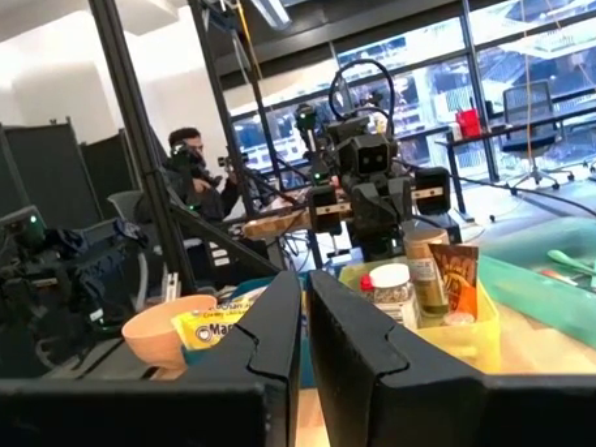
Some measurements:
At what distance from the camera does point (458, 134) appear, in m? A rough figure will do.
Around 4.1 m.

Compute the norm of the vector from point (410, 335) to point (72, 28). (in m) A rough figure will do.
That's roughly 4.8 m.

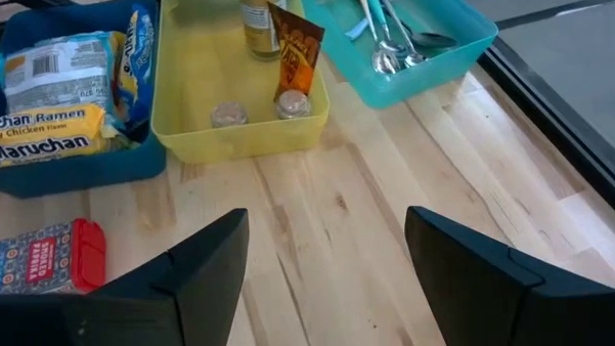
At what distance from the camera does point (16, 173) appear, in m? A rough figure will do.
Around 0.3 m.

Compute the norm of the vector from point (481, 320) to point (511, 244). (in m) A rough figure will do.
That's roughly 0.3 m.

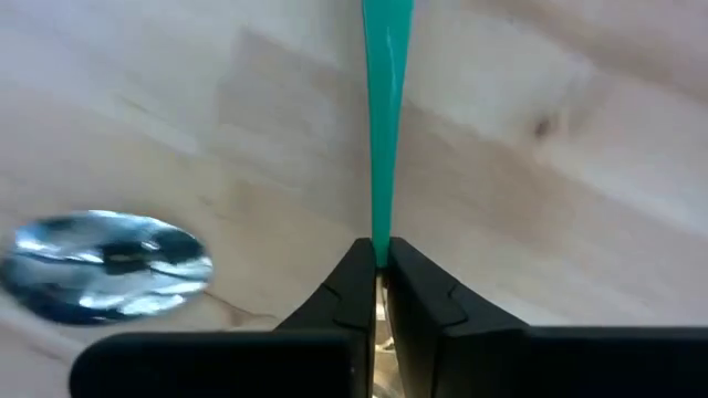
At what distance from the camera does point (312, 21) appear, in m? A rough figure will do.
Around 0.1 m.

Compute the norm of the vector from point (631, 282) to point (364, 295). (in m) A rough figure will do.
That's roughly 0.1 m.

